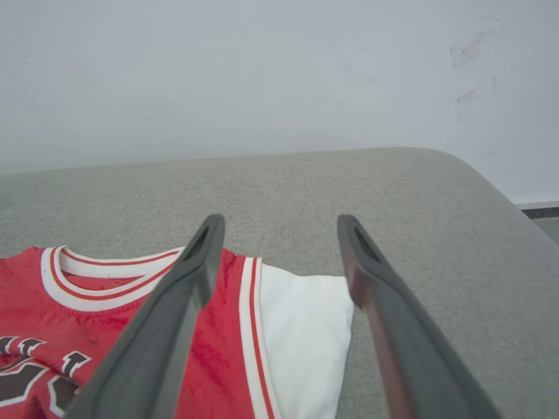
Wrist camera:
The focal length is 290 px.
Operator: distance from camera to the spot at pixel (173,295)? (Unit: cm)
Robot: It's roughly 7.3 cm from the lens.
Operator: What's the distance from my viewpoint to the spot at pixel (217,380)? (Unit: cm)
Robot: 19.2 cm.
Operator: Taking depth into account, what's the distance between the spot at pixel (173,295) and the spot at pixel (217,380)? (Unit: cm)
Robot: approx 15.3 cm
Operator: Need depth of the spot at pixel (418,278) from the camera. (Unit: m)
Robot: I'd say 0.259 m.
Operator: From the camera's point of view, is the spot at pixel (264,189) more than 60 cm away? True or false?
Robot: False.
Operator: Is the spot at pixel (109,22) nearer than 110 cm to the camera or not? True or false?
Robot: True.
